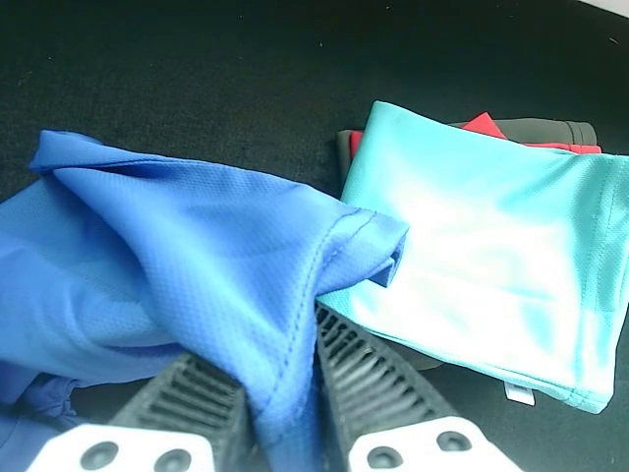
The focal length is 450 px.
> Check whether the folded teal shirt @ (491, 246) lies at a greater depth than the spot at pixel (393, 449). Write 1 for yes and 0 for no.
1
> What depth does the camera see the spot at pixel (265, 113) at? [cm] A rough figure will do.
Close to 30 cm.
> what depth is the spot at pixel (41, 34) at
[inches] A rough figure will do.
Around 11 in.
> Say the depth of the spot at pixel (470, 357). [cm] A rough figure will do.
22 cm from the camera.
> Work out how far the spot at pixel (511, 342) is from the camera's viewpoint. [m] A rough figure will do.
I'd estimate 0.23 m.
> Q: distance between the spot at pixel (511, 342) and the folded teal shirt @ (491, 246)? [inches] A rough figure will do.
Just about 2 in.
